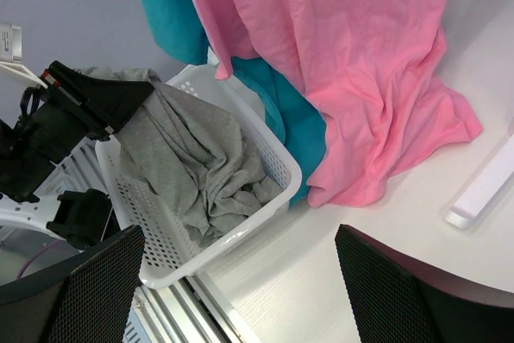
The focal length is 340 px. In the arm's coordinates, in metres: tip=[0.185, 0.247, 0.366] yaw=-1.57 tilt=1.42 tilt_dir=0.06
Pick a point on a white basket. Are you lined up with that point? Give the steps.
White basket: at (173, 257)
Spot straight below the gripper: (339, 335)
Error right in the picture ≈ -0.237 m
Error up in the picture ≈ 0.122 m
Picture right, in the arm's axes = (cos(yaw), sin(yaw)) = (cos(-1.57), sin(-1.57)) = (0.001, -1.000)
Picture up, in the arm's axes = (-sin(yaw), cos(yaw)) = (1.000, 0.001)
Move = error right × picture right + error up × picture up = -0.237 × (0.001, -1.000) + 0.122 × (1.000, 0.001) = (0.122, 0.237) m
Target = tip + move = (0.185, 0.247) + (0.122, 0.237) = (0.307, 0.484) m
Distance to move = √(0.122² + 0.237²) = 0.267 m
Lined up (within 0.02 m)? 0.267 ≥ 0.02, so no
